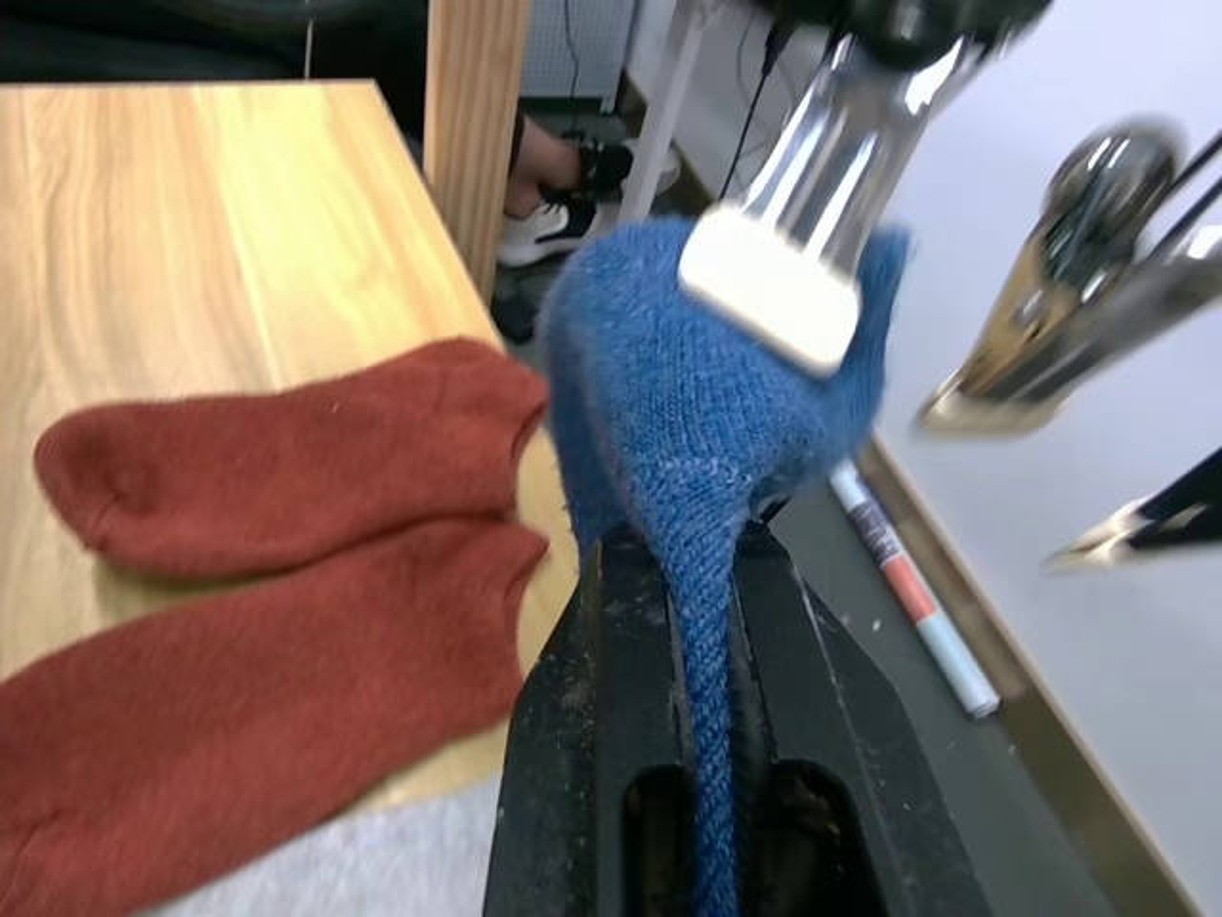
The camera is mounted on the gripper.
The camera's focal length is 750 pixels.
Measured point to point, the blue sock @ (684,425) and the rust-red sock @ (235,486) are 23.5 cm apart.
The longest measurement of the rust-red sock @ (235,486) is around 17.1 cm.
